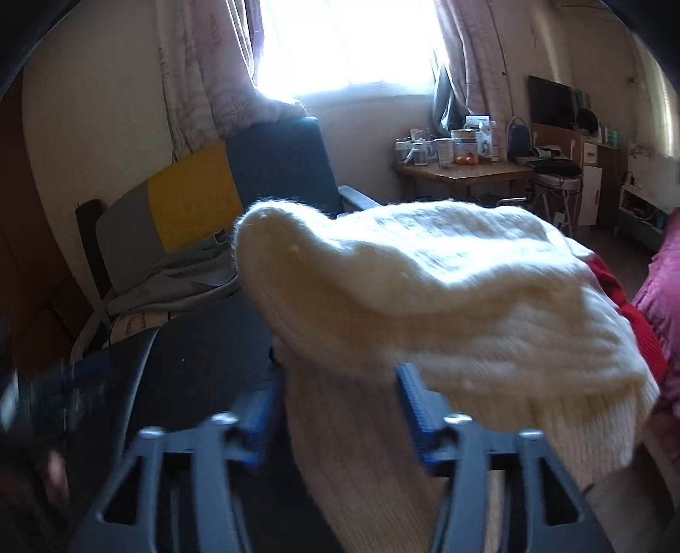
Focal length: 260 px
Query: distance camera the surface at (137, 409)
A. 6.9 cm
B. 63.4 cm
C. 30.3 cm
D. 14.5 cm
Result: C
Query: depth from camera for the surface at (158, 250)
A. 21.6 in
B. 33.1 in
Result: B
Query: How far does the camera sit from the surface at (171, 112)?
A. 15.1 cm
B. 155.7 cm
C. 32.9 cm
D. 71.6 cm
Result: D
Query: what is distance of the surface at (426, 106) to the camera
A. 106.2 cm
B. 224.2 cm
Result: A
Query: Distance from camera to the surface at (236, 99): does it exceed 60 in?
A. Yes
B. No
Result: B
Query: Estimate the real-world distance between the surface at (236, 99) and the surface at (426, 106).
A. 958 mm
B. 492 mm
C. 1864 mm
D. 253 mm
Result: A
